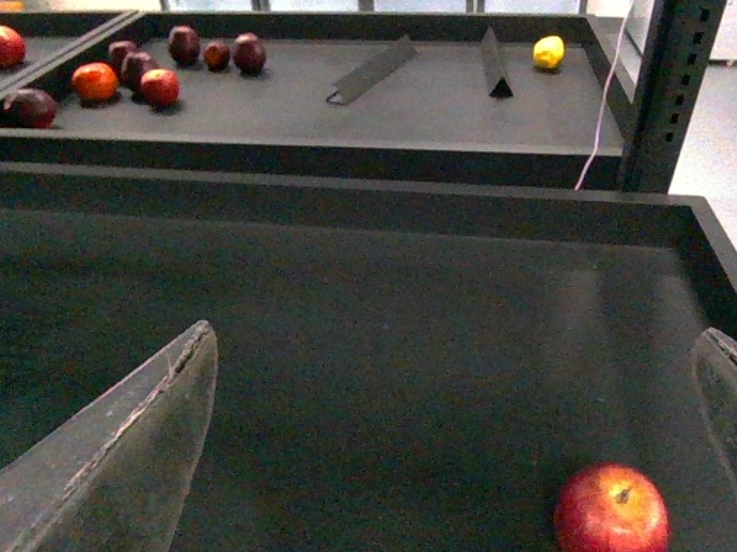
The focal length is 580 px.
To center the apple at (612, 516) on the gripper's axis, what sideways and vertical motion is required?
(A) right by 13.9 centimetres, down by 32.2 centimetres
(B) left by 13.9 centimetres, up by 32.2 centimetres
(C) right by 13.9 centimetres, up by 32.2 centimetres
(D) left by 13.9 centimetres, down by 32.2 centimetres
(A)
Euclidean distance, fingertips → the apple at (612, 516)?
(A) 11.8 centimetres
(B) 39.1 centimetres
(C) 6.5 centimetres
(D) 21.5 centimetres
(B)
